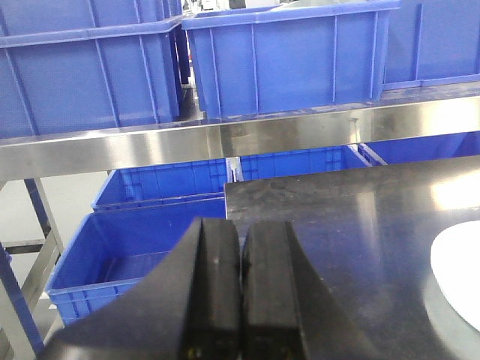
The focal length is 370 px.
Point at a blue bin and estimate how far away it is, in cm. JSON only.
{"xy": [264, 60], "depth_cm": 62.1}
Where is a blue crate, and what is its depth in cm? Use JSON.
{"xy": [115, 247], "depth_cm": 117.6}
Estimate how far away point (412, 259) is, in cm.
41.1
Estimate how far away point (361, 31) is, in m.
0.61
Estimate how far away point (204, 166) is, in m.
1.47
